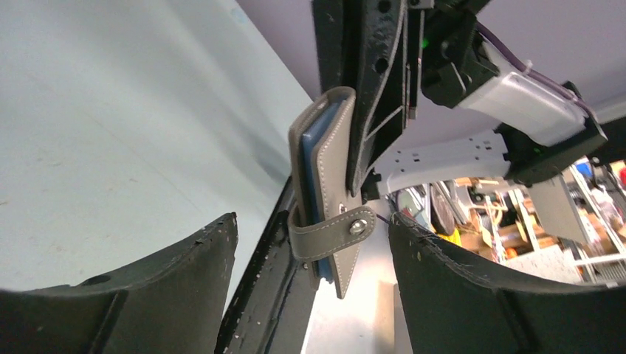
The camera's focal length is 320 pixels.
Query: from the fingertips, is the card holder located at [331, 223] under 3 centimetres away
Format: JSON
Result: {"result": true}
Query: I need the approach-axis distance from the fingertips to the blue insert located at [311, 136]. Measure in centimetres. Format: JSON
Result: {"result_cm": 2.7}
